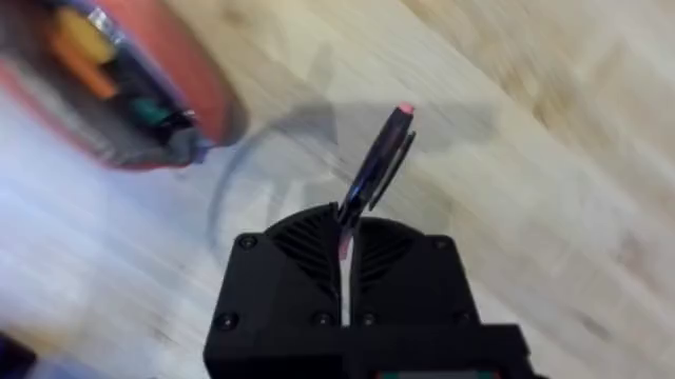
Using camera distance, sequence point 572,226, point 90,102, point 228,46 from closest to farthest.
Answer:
1. point 90,102
2. point 228,46
3. point 572,226

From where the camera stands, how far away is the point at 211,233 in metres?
0.32

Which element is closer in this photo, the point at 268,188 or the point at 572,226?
the point at 268,188

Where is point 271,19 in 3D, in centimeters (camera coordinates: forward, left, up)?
(28.8, 5.3, 12.3)

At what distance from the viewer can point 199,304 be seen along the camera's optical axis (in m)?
0.33

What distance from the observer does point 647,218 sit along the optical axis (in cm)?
34.0

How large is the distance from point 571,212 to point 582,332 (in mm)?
119

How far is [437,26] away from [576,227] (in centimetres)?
21.1

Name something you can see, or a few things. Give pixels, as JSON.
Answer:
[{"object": "black pen", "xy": [377, 163]}]

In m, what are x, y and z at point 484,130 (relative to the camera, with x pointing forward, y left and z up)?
(0.315, -0.116, 0.045)

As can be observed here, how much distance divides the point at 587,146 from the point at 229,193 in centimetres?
30.0

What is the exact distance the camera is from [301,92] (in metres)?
0.30

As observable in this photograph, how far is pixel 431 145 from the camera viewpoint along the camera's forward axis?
315mm

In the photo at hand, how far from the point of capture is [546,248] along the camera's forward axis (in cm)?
33.9

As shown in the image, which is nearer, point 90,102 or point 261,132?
point 90,102

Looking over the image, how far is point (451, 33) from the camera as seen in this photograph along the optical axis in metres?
0.30

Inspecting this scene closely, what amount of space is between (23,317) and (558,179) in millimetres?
460

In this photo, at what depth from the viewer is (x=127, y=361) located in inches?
13.01
